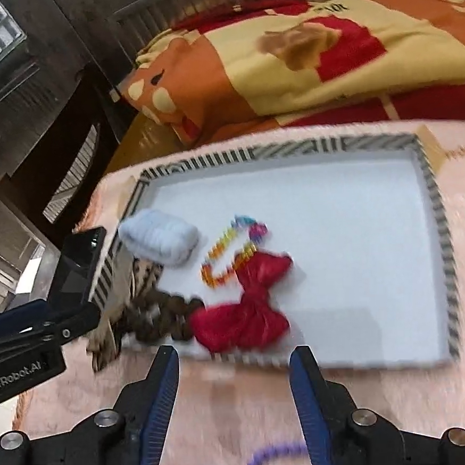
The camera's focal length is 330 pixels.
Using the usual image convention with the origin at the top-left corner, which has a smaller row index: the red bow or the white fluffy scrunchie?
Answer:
The white fluffy scrunchie
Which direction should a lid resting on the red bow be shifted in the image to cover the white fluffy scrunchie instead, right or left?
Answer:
Left
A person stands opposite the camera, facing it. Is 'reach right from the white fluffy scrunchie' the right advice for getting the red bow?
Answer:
No
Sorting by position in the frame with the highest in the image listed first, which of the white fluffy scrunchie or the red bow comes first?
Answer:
The white fluffy scrunchie
